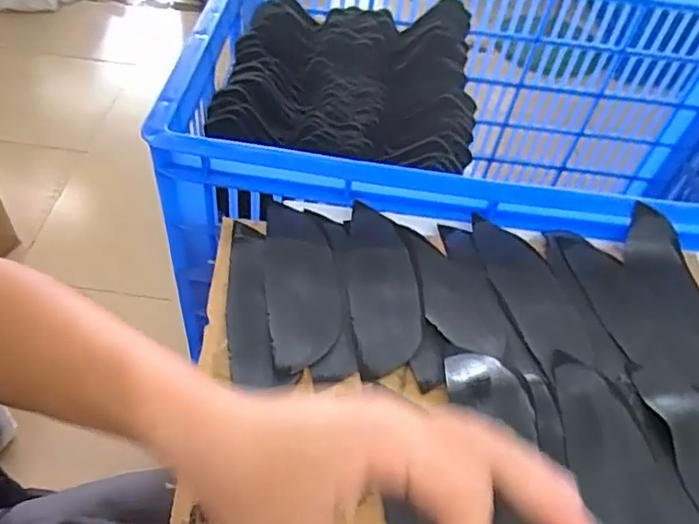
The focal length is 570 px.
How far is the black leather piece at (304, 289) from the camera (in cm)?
38.7
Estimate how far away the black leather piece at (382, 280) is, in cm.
38.6
